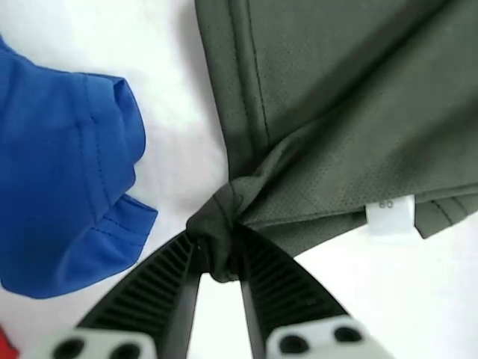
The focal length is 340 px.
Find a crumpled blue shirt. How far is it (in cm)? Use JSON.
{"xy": [68, 171], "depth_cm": 12.2}
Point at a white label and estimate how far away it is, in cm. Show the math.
Location: (390, 217)
Endpoints: (366, 219), (413, 215)
Apparent span = √((413 - 366)² + (219 - 215)²) = 47 px
Real span ≈ 1.7 cm
Distance = focal length × real span / apparent span = 340 × 1.7 / 47 = 12.3 cm
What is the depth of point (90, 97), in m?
0.122
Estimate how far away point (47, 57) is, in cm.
13.2
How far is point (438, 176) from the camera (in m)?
0.121
